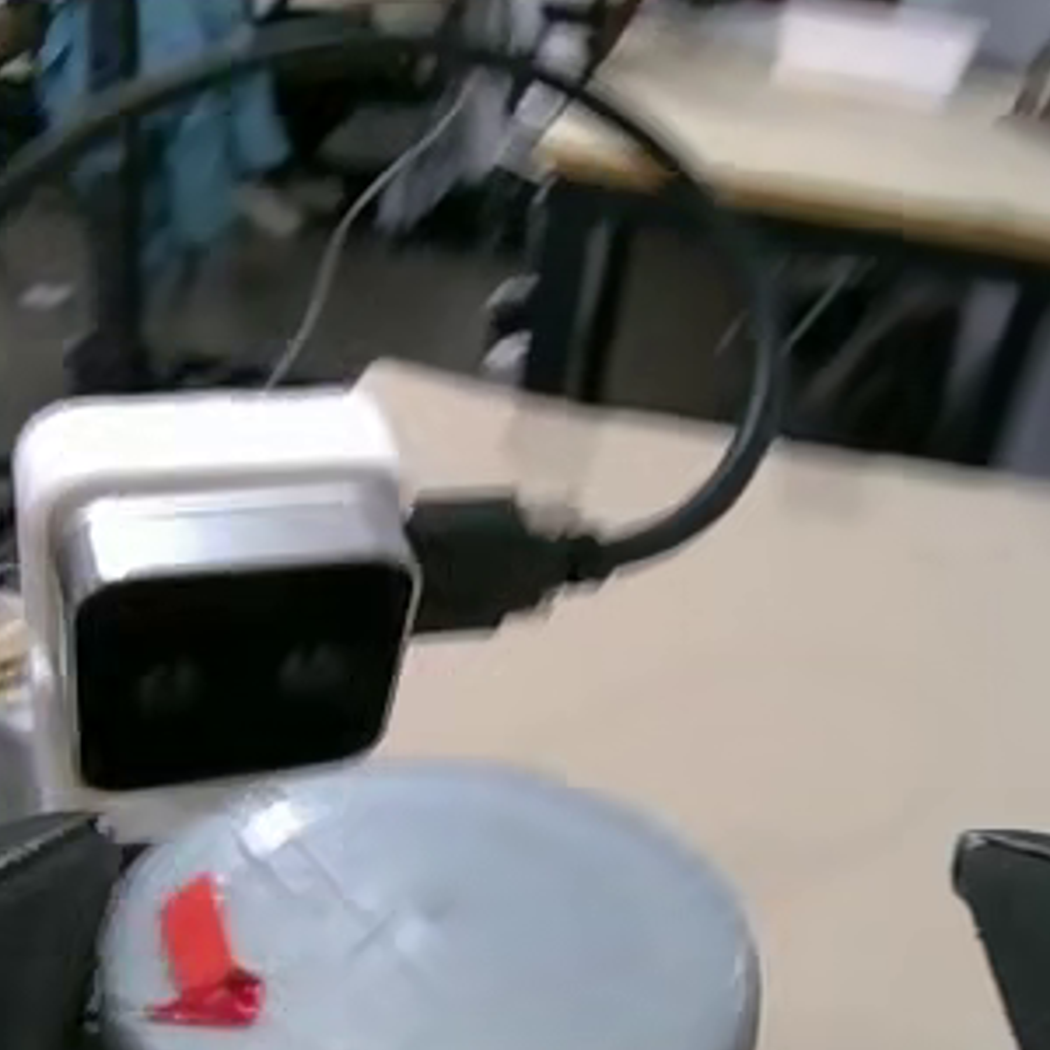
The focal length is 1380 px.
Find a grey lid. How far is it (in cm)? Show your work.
Location: (498, 1048)
Opposite edges: (103, 1013), (757, 1013)
Span in the image = 757 - 103 = 654 px
Actual span: about 4.3 cm
Distance = focal length * actual span / span in the image = 1380 * 4.3 / 654 = 9.1 cm
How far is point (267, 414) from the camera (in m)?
0.167
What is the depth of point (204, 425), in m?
0.163
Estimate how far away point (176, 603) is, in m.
0.157
